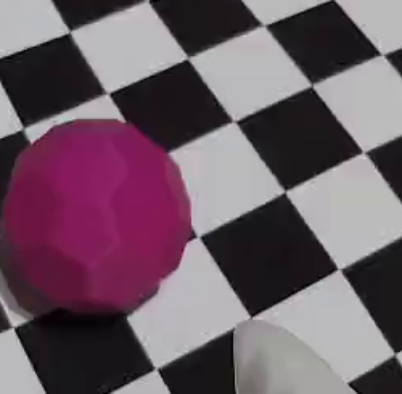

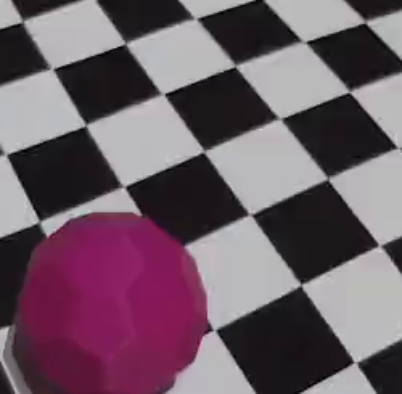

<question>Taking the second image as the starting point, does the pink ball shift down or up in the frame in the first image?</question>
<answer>up</answer>
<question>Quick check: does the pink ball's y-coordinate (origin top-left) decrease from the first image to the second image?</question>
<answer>no</answer>
